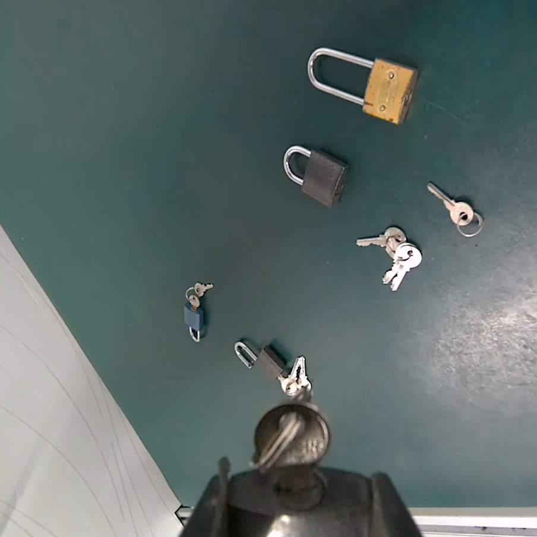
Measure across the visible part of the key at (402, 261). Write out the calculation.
Actual span ~ 3.6 cm
Opposite edges: (385, 284), (415, 246)
Apparent span = sqrt((415 - 385)**2 + (284 - 246)**2) = 48 px
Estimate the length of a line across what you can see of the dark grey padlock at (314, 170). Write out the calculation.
Actual span ~ 3.1 cm
Opposite edges: (304, 192), (323, 152)
Apparent span = sqrt((323 - 304)**2 + (192 - 152)**2) = 44 px
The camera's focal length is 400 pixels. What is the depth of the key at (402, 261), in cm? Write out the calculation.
Distance = focal length * actual span / apparent span = 400 * 3.6 / 48 = 30.0 cm
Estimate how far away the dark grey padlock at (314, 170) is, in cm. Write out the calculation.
Distance = focal length * actual span / apparent span = 400 * 3.1 / 44 = 28.2 cm
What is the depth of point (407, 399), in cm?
33.7
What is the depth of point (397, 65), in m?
0.235
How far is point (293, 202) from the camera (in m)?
0.325
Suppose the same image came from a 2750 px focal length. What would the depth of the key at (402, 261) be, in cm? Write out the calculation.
Distance = focal length * actual span / apparent span = 2750 * 3.6 / 48 = 206.2 cm
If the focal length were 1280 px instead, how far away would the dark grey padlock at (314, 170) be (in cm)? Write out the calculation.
Distance = focal length * actual span / apparent span = 1280 * 3.1 / 44 = 90.2 cm
